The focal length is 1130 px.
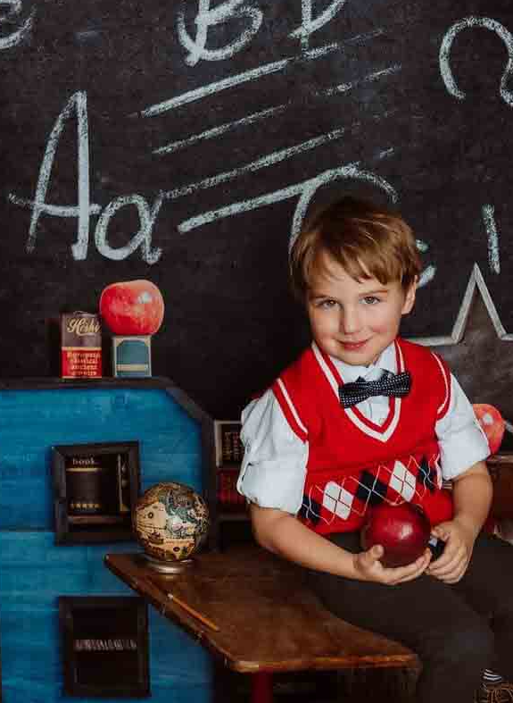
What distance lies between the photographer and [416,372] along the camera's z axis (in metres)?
2.60

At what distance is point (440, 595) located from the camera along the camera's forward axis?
7.43ft

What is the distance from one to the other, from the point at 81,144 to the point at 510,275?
128 cm

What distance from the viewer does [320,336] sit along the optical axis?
2.52 metres

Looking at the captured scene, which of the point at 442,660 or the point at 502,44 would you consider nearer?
the point at 442,660

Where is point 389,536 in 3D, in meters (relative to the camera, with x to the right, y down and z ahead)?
(0.26, 0.37, 2.22)

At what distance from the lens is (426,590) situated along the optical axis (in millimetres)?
2277

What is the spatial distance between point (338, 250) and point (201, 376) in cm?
99

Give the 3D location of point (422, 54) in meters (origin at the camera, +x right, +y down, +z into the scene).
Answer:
(0.46, -0.83, 3.25)

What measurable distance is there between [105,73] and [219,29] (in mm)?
344

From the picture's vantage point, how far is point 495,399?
328 centimetres

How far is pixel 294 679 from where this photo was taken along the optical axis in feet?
10.9

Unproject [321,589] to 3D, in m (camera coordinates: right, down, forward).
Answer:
(0.14, 0.50, 2.38)

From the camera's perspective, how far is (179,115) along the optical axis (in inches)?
129

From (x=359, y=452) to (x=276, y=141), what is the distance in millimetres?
1121

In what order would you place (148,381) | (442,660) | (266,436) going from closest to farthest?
(442,660) < (266,436) < (148,381)

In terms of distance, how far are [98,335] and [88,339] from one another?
1.2 inches

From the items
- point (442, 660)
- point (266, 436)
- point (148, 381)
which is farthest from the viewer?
point (148, 381)

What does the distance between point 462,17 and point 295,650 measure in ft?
6.43

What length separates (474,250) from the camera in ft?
10.7

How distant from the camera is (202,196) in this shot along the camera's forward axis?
3.28 m

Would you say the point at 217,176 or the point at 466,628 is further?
the point at 217,176

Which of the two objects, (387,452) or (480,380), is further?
(480,380)
